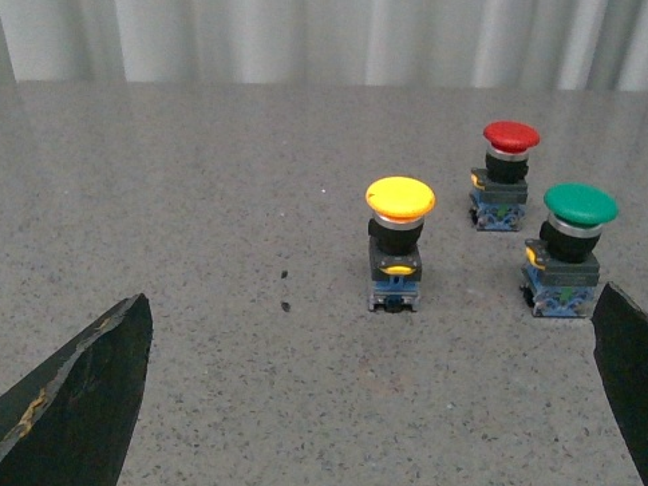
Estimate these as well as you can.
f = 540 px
If the gripper moved left, as seen from its wrist camera, would that carry it toward the green button @ (x=584, y=206)? Answer: no
Suppose you trimmed away the right half of the picture. Would most of the green button @ (x=584, y=206) remain? Answer: no
